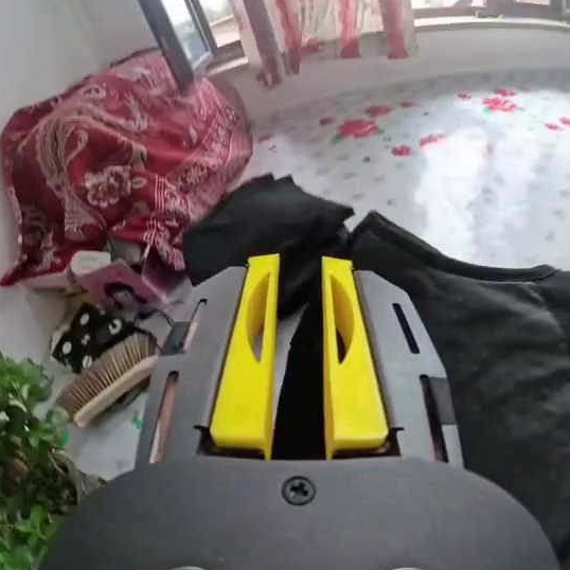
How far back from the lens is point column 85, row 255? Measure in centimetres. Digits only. 84.9
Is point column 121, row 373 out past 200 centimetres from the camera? no
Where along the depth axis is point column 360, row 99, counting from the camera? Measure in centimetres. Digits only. 152.2
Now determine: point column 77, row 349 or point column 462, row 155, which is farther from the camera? point column 462, row 155
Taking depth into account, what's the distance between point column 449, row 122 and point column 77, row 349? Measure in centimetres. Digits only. 178.0
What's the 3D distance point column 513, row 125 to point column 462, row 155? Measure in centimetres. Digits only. 40.9
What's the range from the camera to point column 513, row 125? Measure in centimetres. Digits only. 98.5
